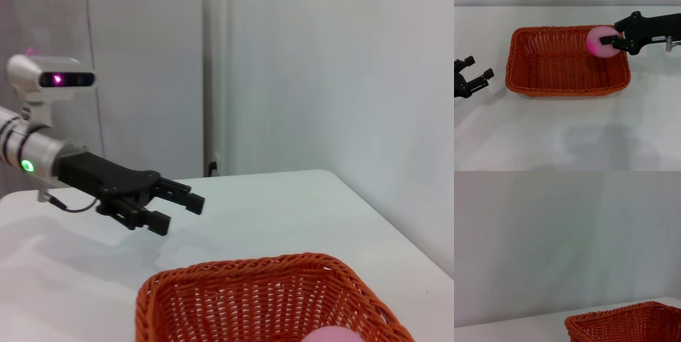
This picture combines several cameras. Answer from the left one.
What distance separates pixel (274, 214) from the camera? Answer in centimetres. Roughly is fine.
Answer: 71
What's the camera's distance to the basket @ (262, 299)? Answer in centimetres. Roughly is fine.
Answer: 43
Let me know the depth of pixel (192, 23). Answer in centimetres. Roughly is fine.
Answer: 155
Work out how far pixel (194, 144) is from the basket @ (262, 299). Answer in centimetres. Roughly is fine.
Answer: 136
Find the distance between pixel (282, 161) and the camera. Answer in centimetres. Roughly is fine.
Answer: 115
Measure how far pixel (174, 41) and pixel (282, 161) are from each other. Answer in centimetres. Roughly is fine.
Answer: 69
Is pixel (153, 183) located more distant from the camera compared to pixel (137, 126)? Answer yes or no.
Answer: no
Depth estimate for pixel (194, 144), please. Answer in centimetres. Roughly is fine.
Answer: 175
